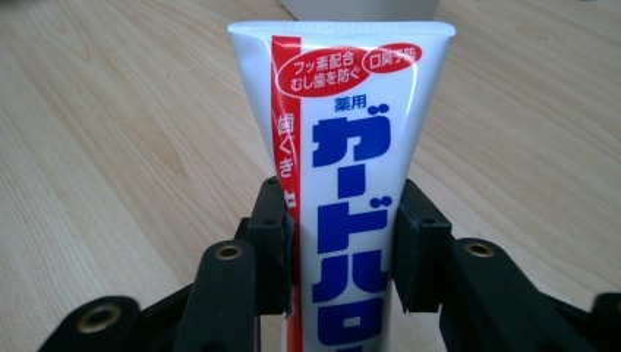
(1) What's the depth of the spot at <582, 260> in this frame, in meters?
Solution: 0.178 m.
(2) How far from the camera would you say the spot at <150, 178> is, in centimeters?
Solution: 20.4 cm.
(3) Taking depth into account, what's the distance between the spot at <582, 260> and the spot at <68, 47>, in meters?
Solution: 0.398 m.
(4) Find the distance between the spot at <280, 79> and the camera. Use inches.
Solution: 2.7 in.
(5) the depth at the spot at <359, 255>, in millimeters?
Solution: 82 mm.
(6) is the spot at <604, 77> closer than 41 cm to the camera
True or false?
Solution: True.
